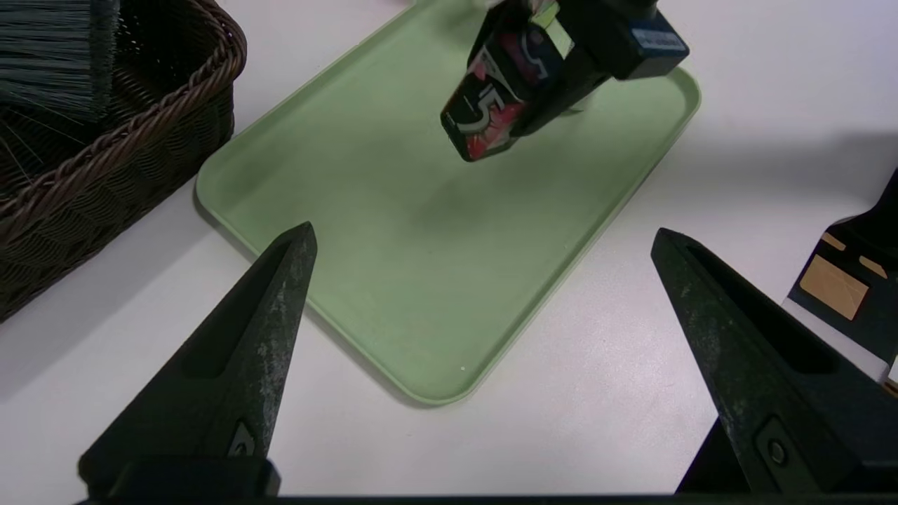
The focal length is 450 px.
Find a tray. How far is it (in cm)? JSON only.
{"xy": [392, 266], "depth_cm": 33.8}
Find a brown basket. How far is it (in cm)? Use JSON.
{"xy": [140, 141], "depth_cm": 26.0}
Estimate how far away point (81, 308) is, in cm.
31.6
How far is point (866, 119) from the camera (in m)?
0.420
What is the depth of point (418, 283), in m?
0.334
